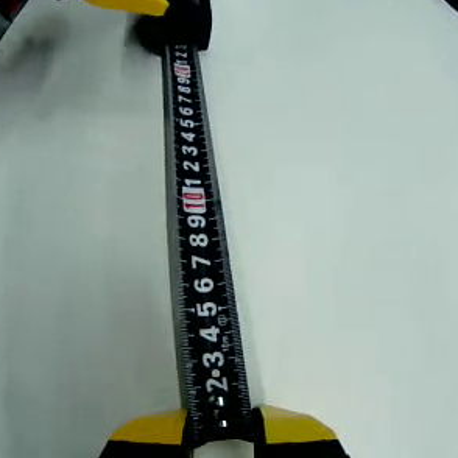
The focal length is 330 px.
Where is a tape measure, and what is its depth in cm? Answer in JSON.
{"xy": [206, 315], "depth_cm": 12.5}
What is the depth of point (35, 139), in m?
0.18
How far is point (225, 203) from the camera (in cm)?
15.9
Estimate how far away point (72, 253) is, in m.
0.15
